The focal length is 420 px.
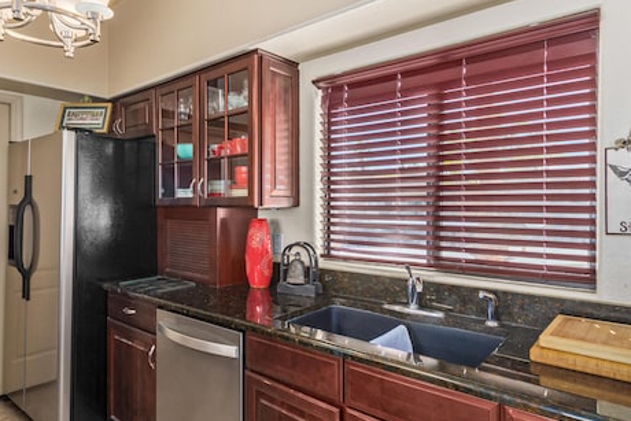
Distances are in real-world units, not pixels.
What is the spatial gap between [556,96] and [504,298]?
79 centimetres

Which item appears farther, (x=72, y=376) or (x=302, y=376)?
(x=72, y=376)

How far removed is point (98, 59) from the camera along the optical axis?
2881 millimetres

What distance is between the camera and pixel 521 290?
172 centimetres

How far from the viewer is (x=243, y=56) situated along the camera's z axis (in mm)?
2115

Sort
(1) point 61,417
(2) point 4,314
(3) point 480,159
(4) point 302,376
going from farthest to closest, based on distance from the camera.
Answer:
(2) point 4,314 > (1) point 61,417 > (3) point 480,159 > (4) point 302,376

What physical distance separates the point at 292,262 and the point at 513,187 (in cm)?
109

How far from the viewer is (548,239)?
5.50 ft

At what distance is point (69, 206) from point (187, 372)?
1143 mm

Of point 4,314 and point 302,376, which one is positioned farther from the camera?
point 4,314

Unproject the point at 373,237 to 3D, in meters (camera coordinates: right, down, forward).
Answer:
(0.28, 0.13, 2.13)

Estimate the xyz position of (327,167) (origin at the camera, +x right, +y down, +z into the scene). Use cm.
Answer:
(6, -23, 228)

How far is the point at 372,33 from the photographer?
1.99 meters

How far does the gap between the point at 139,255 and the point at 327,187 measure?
129 cm

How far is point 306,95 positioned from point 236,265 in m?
1.04

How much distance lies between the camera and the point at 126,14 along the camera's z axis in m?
2.78

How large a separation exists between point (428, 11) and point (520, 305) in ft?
4.02

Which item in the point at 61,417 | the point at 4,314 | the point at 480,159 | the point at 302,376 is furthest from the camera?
the point at 4,314

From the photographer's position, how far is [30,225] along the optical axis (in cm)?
247

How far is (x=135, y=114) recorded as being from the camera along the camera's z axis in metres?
2.74

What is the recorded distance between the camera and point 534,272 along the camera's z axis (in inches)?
67.0

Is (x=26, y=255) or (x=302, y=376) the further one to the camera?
(x=26, y=255)

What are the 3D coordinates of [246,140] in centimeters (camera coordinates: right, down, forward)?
(-36, -36, 212)
